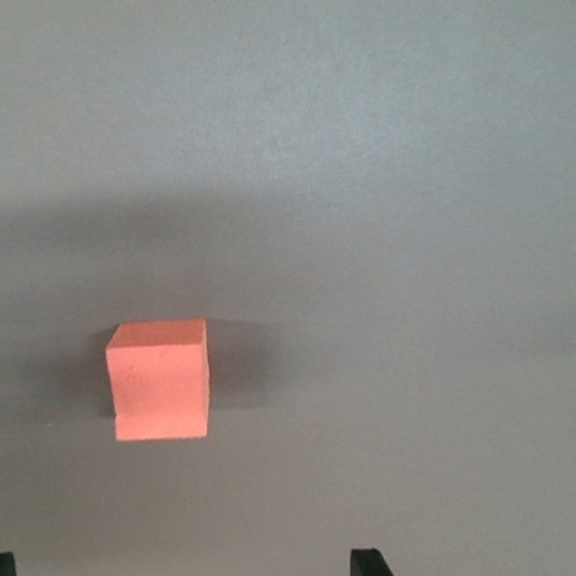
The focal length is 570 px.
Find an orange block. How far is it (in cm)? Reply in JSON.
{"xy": [157, 378], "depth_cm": 35.8}
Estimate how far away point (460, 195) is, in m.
0.368
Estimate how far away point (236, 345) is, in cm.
40.4
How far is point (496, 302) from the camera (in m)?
0.391
